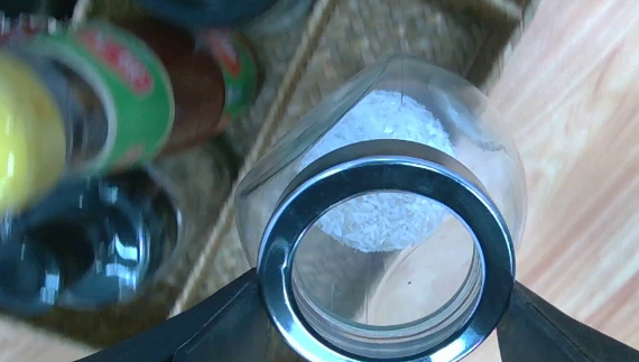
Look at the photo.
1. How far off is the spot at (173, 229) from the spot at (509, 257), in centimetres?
14.1 centimetres
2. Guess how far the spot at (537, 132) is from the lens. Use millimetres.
275 millimetres
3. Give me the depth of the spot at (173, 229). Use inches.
8.1 inches
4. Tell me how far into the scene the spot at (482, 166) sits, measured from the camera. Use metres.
0.142 metres
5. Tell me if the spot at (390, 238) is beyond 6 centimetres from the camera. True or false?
true
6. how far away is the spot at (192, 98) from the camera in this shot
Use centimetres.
16.9 centimetres
